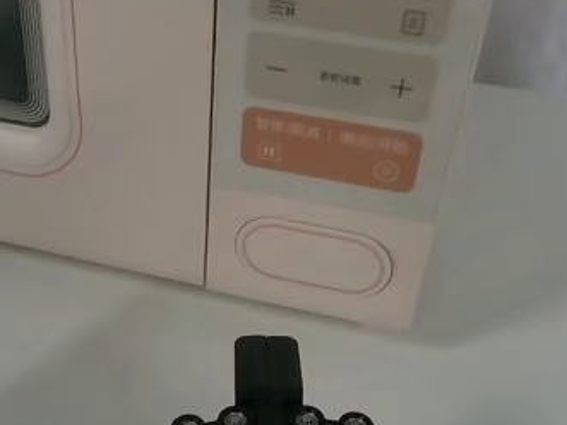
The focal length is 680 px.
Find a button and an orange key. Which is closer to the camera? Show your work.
Button: pixel (314, 257), depth: about 24.7 cm
Orange key: pixel (331, 148), depth: about 22.3 cm
Compare the depths: 22.3 < 24.7
Closer to the camera: orange key
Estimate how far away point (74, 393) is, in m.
0.241
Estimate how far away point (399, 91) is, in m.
0.208
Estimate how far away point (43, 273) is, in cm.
29.1
